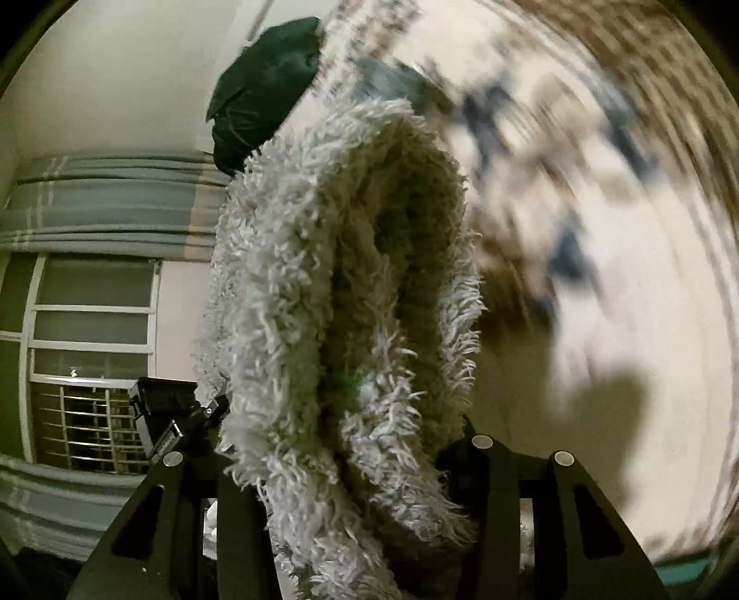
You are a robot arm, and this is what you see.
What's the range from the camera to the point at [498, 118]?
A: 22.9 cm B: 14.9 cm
B
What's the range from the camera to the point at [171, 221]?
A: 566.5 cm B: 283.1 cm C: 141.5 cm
C
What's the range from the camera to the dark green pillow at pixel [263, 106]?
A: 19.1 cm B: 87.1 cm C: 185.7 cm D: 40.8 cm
B
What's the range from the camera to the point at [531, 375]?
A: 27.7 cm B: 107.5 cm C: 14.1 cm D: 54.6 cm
C
